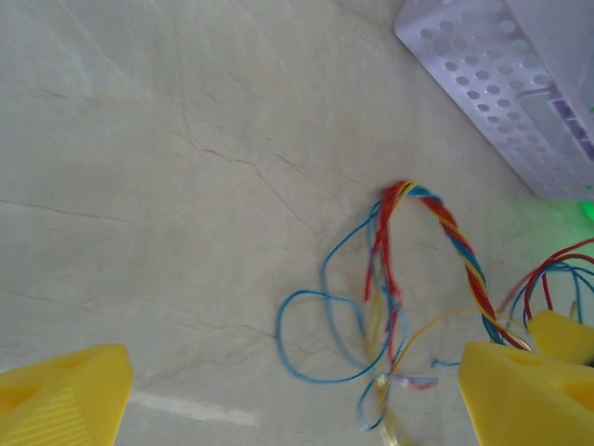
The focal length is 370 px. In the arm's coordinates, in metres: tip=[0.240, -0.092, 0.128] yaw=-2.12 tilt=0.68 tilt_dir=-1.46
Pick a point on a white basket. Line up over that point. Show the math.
White basket: at (512, 60)
Going straight down, the gripper lands at: (176, 284)
Offset right in the image ≈ 0.177 m
Offset up in the image ≈ 0.122 m
Image right, in the arm's axes = (cos(yaw), sin(yaw)) = (cos(-2.12), sin(-2.12)) = (-0.522, -0.853)
Image up, in the arm's axes = (-sin(yaw), cos(yaw)) = (0.853, -0.522)
Move = offset right × image right + offset up × image up = 0.177 × (-0.522, -0.853) + 0.122 × (0.853, -0.522) = (0.012, -0.215) m
Target = tip + move = (0.240, -0.092) + (0.012, -0.215) = (0.252, -0.307) m
Distance to move = √(0.012² + (-0.215)²) = 0.215 m
Lined up to begin with (within 0.02 m)? 0.215 ≥ 0.02, so no
